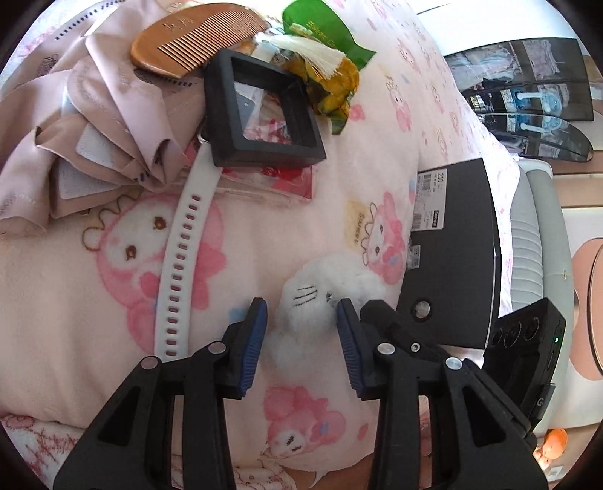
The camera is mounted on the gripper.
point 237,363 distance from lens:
7.1 centimeters.
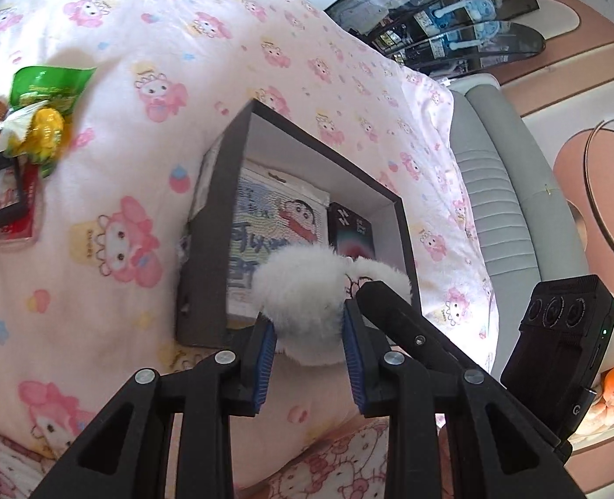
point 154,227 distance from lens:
23.0 centimeters.
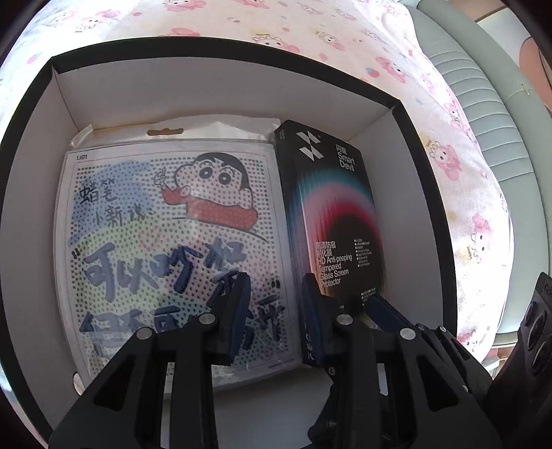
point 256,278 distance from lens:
12.8 centimeters.
